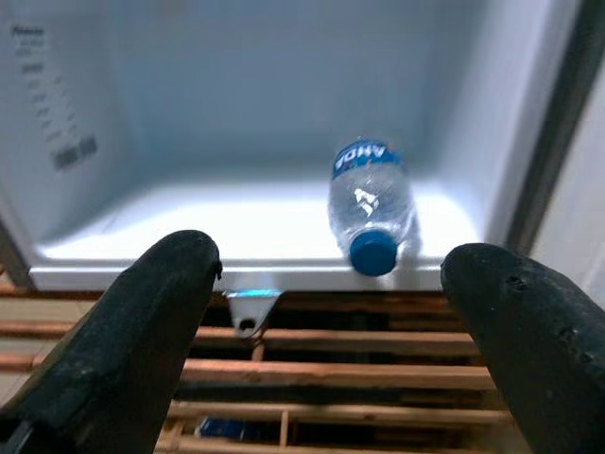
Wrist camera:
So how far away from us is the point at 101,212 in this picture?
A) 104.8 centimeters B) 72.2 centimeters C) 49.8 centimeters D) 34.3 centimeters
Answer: D)
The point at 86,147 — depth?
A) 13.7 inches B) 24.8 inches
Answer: A)
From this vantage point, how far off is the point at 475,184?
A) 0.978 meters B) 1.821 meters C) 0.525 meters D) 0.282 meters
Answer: D)
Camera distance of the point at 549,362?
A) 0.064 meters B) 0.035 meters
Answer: A)
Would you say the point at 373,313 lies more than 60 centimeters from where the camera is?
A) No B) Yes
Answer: A)
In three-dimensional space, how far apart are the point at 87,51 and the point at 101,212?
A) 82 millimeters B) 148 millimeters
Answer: B)
